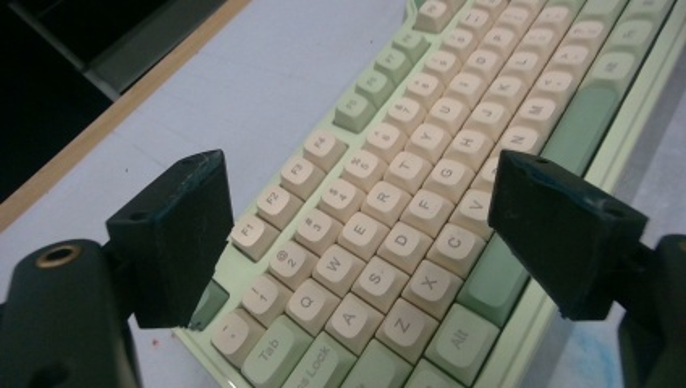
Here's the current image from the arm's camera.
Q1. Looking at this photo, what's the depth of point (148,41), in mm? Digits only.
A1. 1443

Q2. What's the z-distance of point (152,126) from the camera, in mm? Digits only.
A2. 324

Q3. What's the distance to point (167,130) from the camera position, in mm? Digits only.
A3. 312

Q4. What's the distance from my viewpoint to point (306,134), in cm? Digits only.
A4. 24.7

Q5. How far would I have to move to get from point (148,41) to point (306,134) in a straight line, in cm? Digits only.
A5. 154.8

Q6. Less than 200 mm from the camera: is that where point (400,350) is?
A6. Yes.

